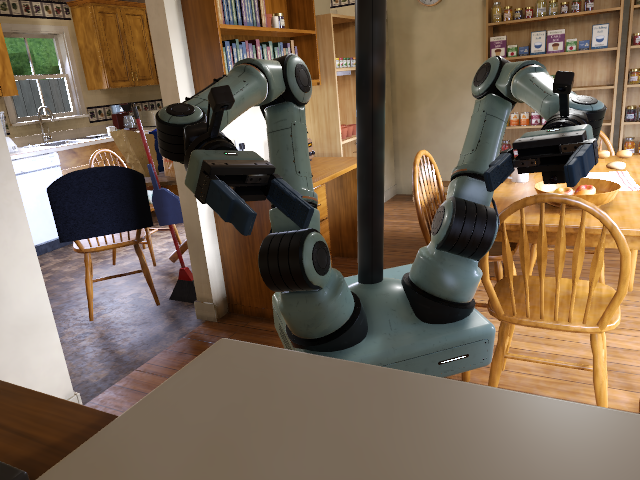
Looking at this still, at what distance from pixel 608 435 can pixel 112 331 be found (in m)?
3.112

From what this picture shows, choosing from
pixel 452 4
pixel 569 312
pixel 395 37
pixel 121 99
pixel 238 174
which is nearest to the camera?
pixel 238 174

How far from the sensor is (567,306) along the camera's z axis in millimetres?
1842

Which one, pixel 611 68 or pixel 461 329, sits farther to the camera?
pixel 611 68

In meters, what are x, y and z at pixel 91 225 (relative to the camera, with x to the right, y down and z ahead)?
(-1.318, -0.084, 2.988)

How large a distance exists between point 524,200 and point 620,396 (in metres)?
1.039

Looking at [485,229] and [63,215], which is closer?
[485,229]

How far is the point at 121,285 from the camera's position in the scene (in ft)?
12.276

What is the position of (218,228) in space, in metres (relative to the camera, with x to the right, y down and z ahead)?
(-0.581, -0.066, 2.967)

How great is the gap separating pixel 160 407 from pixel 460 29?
5248 mm

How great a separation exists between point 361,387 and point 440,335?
2.270 feet

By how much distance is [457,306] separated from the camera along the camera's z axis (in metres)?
1.004

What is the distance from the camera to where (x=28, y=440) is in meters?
0.723

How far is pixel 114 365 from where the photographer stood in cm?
264.1

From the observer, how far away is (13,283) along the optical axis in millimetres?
1940

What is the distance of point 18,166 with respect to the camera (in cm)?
433.6

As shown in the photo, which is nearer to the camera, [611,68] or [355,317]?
[355,317]

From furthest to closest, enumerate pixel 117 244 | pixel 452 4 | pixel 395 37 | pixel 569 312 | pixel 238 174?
pixel 395 37 → pixel 452 4 → pixel 117 244 → pixel 569 312 → pixel 238 174

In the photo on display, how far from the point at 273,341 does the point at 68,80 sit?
4.274 meters

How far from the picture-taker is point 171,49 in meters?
2.587

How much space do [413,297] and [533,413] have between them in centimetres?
74.1

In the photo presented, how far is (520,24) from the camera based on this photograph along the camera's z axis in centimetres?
466.2

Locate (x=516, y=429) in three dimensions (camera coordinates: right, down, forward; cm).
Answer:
(10.1, 9.8, 26.7)
